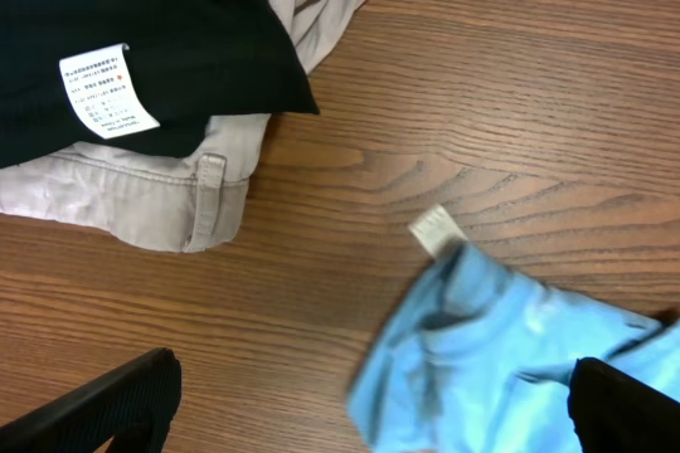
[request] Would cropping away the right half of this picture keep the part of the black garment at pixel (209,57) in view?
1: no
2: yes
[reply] 2
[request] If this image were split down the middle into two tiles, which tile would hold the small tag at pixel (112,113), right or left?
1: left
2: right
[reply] 1
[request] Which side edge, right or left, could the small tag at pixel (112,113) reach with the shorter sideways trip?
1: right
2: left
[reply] 2
